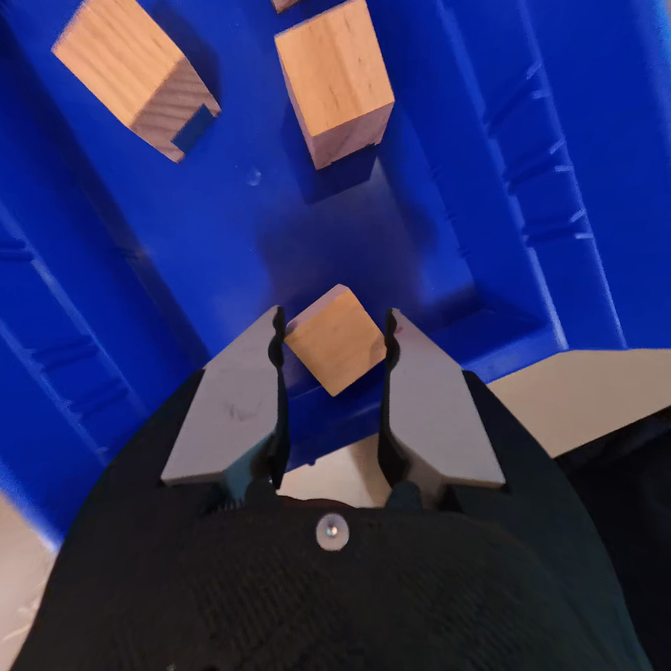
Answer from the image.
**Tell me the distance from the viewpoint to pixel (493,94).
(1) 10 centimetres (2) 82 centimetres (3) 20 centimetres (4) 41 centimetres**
(1) 10 centimetres

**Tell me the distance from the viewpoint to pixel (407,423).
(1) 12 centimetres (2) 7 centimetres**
(2) 7 centimetres

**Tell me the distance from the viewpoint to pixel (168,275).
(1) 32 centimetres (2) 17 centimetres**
(2) 17 centimetres

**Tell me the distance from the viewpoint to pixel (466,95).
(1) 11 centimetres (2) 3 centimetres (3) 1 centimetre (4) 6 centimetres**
(1) 11 centimetres

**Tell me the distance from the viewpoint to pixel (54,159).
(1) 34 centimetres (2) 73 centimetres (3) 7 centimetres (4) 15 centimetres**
(4) 15 centimetres

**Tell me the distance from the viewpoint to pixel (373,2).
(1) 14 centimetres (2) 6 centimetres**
(1) 14 centimetres

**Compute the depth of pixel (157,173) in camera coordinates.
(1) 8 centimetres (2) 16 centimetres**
(2) 16 centimetres

